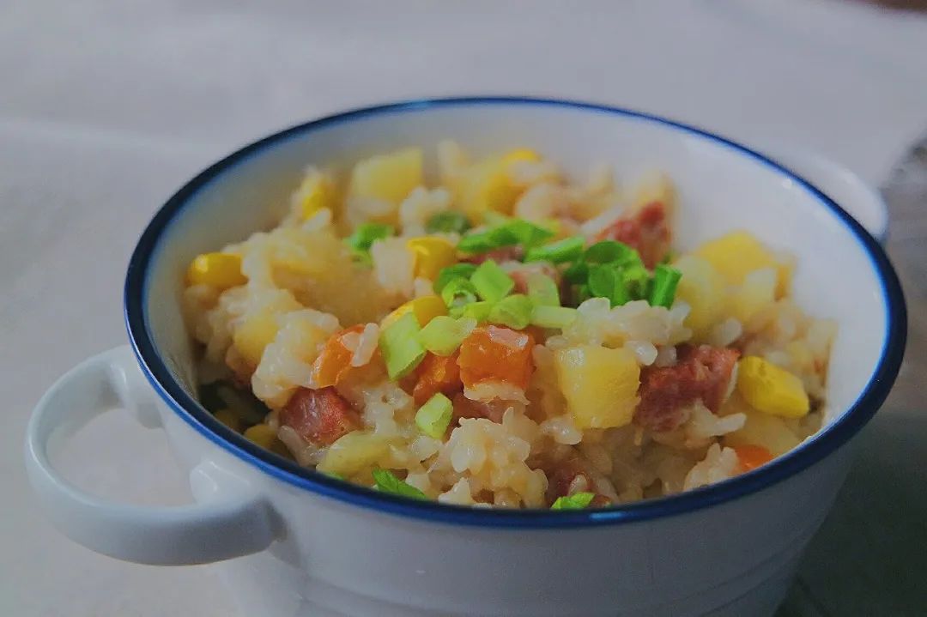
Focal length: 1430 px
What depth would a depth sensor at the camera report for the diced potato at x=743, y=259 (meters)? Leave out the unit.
0.259

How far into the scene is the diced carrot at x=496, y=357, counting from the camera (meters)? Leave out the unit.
0.217

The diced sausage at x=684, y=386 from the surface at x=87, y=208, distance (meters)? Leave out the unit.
0.177

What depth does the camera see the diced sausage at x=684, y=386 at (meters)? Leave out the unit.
0.222

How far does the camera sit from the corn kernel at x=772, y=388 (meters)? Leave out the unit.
0.228

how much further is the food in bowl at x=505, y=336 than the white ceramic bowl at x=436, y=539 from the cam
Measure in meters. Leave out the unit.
0.038

